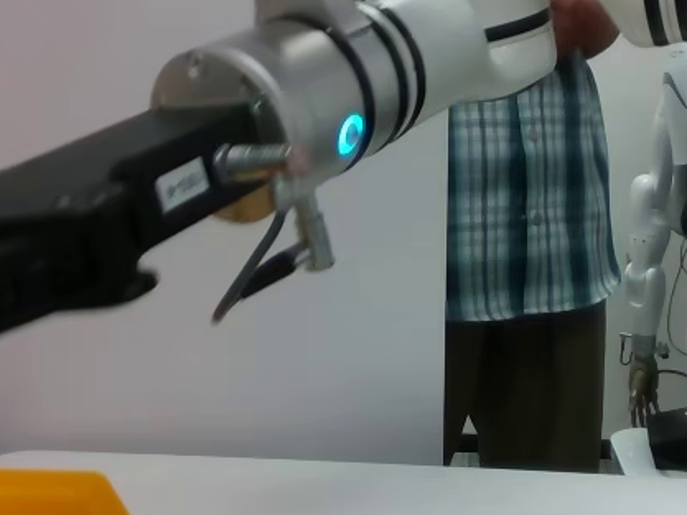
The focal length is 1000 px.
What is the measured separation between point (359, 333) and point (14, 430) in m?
0.281

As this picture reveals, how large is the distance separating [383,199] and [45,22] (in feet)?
0.906

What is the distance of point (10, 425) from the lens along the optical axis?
80.2 centimetres

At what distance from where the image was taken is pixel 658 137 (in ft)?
6.798

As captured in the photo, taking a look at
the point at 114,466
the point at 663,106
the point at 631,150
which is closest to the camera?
the point at 114,466

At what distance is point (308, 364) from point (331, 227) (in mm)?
110

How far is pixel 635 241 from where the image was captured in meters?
2.219

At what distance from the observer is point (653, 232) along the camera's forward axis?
2.161 metres

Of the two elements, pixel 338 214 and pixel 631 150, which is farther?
pixel 631 150

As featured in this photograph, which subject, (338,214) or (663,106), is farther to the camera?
(663,106)

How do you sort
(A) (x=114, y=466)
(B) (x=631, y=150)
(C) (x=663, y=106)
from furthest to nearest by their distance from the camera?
(B) (x=631, y=150) > (C) (x=663, y=106) > (A) (x=114, y=466)

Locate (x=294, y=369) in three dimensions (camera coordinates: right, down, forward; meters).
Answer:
(-0.039, 0.088, 0.785)

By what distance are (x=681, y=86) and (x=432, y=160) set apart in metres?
1.332

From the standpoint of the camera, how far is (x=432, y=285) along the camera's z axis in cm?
76.8

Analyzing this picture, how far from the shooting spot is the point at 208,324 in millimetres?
783

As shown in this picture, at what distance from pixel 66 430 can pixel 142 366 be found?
0.262ft

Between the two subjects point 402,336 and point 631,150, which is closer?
point 402,336

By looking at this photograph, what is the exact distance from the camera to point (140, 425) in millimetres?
798

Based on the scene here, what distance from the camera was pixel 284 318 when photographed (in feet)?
2.553

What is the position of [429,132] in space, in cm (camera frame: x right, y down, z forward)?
(6.4, -9.4, 74.8)

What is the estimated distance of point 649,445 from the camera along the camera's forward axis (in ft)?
6.760

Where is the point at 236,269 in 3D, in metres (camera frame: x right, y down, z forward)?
(-0.082, 0.009, 0.774)

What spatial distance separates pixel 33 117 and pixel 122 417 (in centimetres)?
23.8
